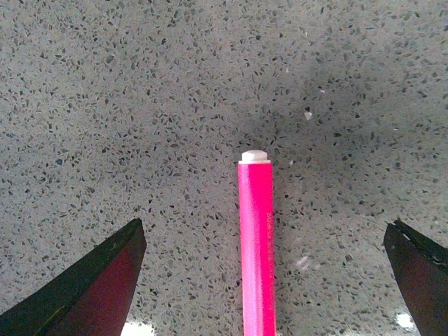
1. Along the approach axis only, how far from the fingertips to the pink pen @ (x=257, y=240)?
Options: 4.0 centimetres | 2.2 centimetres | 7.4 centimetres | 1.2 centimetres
2.2 centimetres
